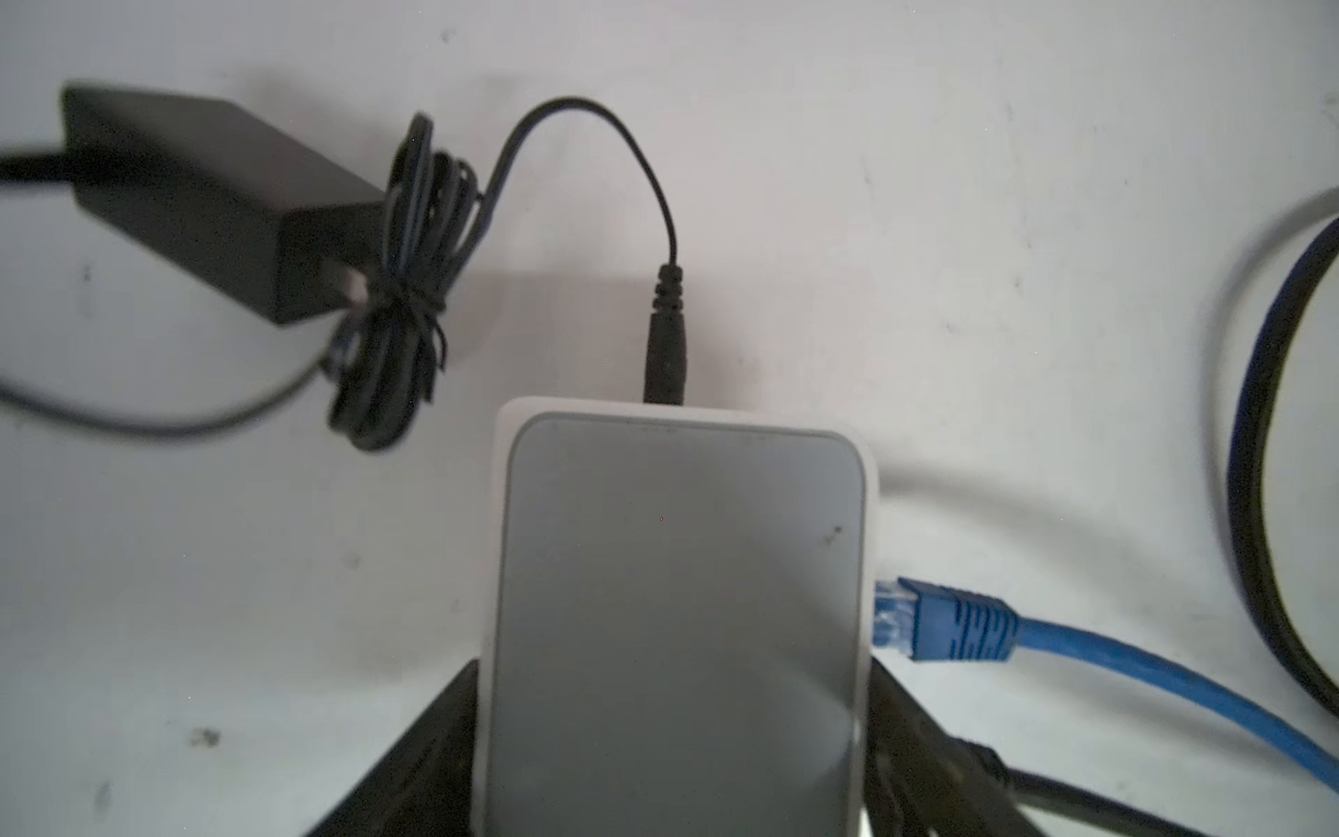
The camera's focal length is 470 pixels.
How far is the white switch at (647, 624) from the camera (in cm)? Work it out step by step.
True size ≈ 6.3 cm
Edge pixels: (492, 616), (869, 636)
Size in the image = √((869 - 492)² + (636 - 616)²) = 378 px
Distance from the camera = focal length · true size / size in the image = 470 · 6.3 / 378 = 7.8 cm
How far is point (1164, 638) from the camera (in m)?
0.138
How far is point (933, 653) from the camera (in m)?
0.091
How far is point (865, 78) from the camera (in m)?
0.152
